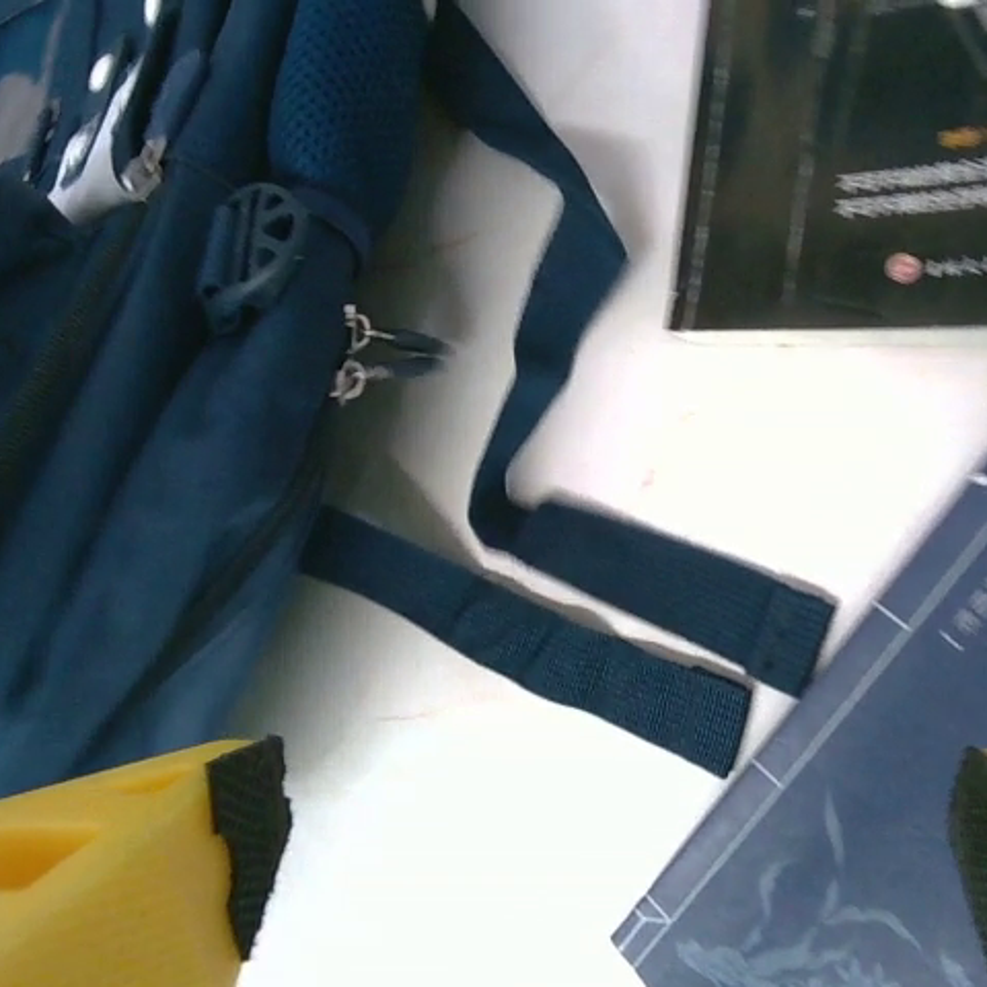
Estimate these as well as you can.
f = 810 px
**In photo terms, if a rope tied to the bag at (181, 173) is pulled leftwards, does the bag at (181, 173) move away from the centre or toward the centre?**
Away from the centre.

**After a vertical flip of this frame, where would the bag at (181, 173) appear: right or left?**
Left.

